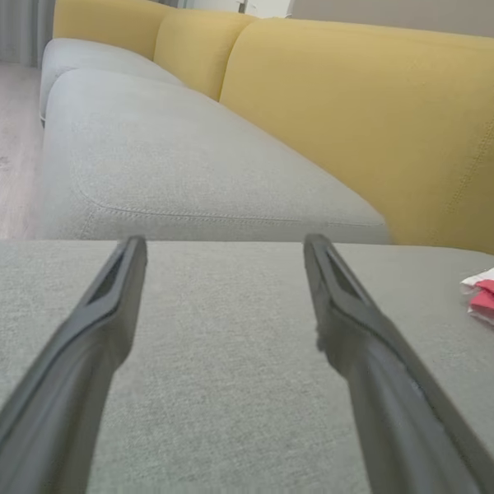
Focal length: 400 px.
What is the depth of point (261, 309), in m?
0.29
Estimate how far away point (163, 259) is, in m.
0.34
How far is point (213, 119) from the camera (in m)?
1.00
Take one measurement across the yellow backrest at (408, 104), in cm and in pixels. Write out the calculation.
Real size ≈ 42.2 cm
Opposite edges: (391, 233), (418, 30)
Size in pixels = √((418 − 391)² + (233 − 30)²) = 205 px
